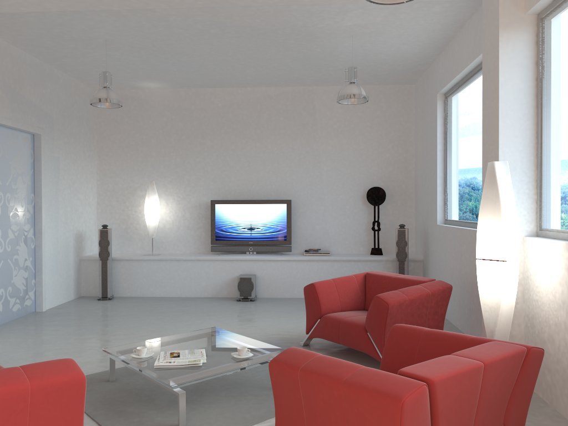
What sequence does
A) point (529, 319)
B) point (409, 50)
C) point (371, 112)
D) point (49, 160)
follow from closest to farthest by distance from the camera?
point (529, 319)
point (409, 50)
point (49, 160)
point (371, 112)

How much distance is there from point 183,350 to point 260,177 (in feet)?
16.1

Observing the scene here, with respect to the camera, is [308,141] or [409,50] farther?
[308,141]

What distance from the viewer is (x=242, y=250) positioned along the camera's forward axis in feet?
27.0

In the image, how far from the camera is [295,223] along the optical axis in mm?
8426

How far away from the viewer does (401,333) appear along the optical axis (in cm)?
312

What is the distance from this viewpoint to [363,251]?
8.37 meters

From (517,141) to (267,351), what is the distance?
8.69ft

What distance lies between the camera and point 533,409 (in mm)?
3500

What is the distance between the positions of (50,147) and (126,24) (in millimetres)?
2542

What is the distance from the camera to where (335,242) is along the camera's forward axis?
8392 mm

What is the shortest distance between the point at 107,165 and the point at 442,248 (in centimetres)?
573

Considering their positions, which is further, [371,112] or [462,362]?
[371,112]

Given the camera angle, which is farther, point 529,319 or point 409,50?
point 409,50

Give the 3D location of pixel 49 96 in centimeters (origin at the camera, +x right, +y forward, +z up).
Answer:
(-338, 707, 168)

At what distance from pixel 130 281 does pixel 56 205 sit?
167cm

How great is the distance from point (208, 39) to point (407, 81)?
142 inches

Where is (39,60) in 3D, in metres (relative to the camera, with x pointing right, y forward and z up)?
(-3.39, 6.83, 2.12)

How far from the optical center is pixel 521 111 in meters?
4.01

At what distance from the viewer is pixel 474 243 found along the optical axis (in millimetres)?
5244

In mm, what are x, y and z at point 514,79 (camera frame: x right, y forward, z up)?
(1878, 4009, 1087)

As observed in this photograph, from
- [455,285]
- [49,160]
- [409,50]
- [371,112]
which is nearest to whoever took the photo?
[455,285]

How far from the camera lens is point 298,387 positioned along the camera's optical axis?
244cm
